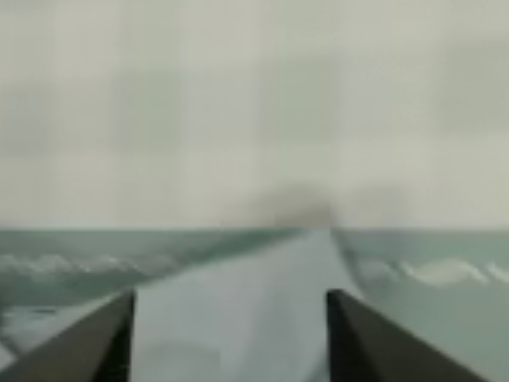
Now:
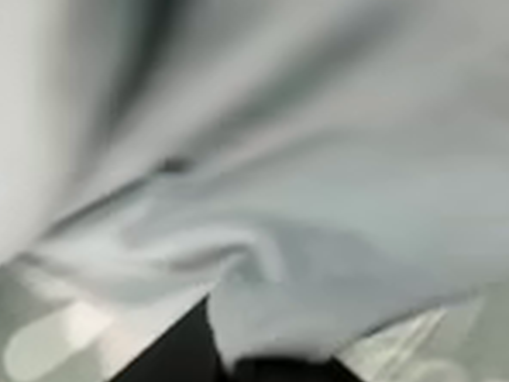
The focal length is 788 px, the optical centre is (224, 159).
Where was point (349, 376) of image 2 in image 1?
on the gripper
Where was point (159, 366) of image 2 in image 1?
on the gripper
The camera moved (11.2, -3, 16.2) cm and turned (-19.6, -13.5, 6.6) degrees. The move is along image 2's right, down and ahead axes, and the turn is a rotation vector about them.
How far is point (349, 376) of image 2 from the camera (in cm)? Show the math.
In image 1: it moves with the camera, so can't triangulate
Depth ≈ 14.2 cm
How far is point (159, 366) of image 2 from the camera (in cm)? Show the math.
In image 1: it moves with the camera, so can't triangulate
Depth ≈ 14.6 cm
